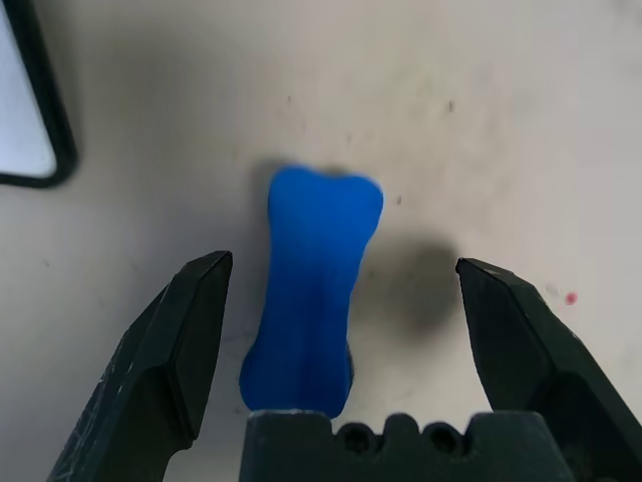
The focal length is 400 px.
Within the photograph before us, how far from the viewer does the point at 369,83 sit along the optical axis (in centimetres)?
13.0

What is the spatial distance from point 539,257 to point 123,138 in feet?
0.469

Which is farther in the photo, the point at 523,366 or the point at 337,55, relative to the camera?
the point at 337,55

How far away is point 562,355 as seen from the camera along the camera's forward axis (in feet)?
0.254

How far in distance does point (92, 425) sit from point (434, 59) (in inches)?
5.33

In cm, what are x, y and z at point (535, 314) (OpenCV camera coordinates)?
(4.9, 1.7, 8.8)

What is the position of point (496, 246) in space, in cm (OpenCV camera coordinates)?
(6.0, 0.2, 13.0)

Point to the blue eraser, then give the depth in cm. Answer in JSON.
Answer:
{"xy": [310, 301], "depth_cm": 12.0}

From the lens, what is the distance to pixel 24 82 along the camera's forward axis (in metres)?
0.111

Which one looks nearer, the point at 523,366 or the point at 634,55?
the point at 523,366

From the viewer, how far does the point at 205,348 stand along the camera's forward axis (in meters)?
0.096

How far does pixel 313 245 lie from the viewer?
0.120 metres

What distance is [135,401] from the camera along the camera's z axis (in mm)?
70

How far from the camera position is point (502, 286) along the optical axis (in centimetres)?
9.9

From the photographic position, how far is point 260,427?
62 millimetres

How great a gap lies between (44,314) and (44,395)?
28mm

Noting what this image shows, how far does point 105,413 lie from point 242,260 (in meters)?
0.071
